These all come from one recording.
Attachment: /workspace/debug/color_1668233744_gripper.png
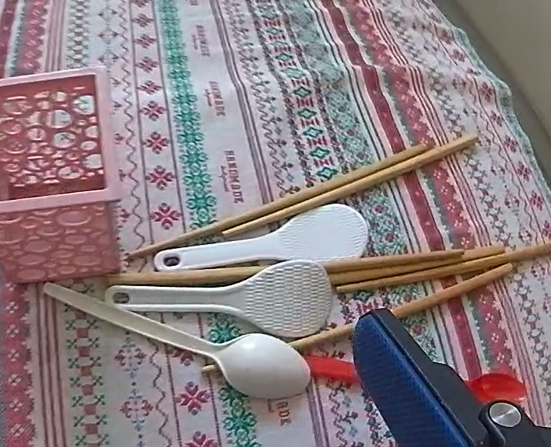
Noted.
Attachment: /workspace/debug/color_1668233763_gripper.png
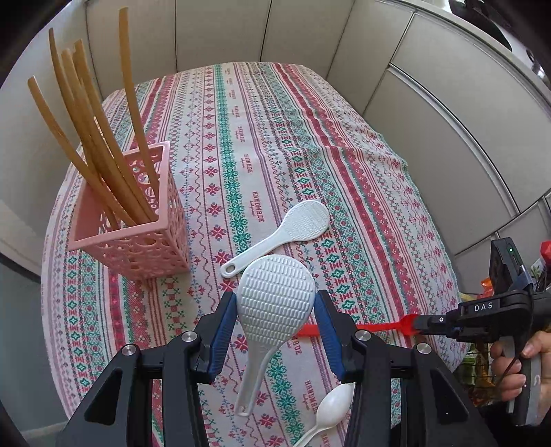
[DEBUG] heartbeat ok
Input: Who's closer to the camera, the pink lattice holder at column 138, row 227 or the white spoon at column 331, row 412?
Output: the pink lattice holder
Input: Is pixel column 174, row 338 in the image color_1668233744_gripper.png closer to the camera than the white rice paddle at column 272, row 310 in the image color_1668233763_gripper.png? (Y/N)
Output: N
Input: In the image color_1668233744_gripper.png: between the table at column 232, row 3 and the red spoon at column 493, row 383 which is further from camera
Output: the table
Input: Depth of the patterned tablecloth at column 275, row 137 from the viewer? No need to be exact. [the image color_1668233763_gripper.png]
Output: 309mm
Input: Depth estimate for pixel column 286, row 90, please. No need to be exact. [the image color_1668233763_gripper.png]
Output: 386mm
